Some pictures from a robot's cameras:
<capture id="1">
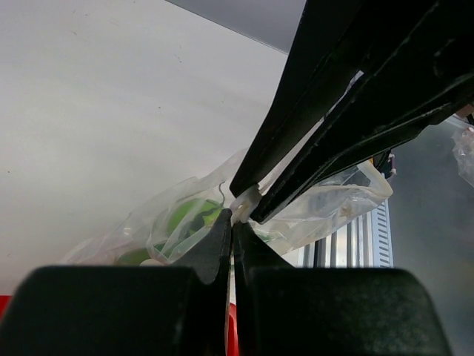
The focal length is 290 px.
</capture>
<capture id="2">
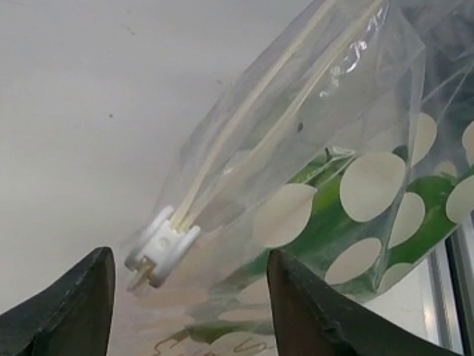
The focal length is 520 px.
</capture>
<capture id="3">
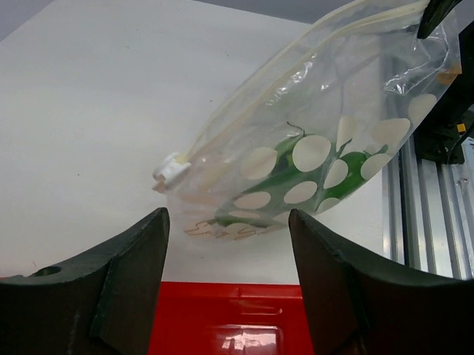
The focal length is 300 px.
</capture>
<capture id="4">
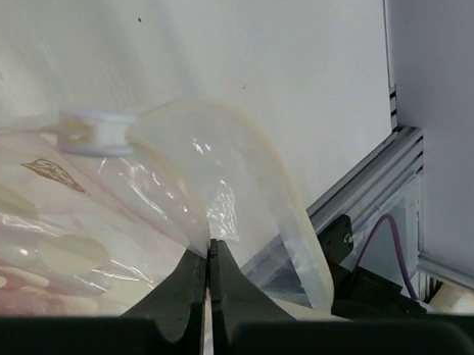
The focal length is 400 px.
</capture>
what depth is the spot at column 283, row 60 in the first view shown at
68.3 cm
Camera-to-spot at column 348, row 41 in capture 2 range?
15.4 cm
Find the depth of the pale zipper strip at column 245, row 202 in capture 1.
12.2 cm
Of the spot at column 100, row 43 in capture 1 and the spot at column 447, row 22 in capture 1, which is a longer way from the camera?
the spot at column 100, row 43 in capture 1
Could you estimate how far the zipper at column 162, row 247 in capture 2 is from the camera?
14.1 cm
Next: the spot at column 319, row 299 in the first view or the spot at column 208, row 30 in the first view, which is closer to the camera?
the spot at column 319, row 299 in the first view
